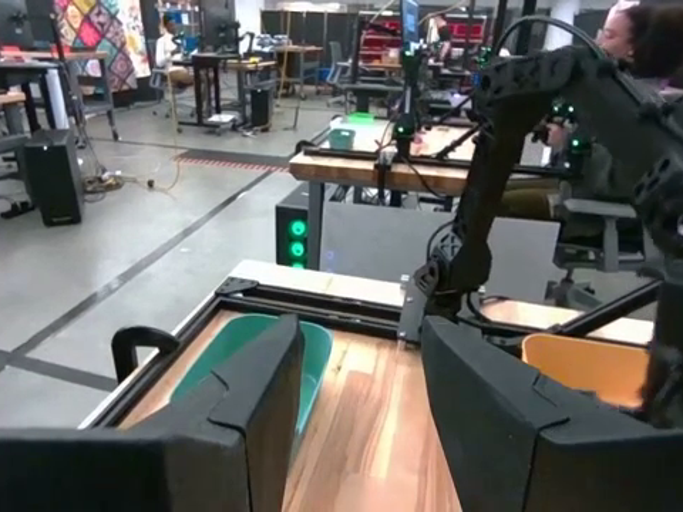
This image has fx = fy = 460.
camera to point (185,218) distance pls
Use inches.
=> 139.3 inches
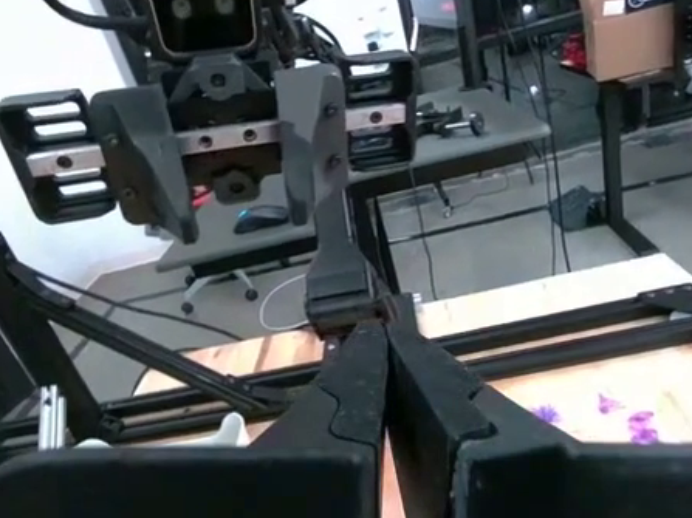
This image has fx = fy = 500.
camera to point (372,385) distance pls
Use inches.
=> 2.9 inches
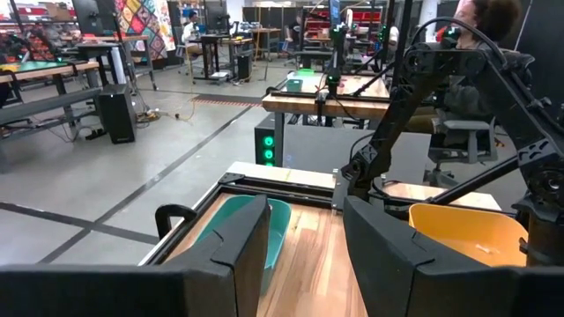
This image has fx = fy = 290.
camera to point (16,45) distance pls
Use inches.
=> 130.9 inches
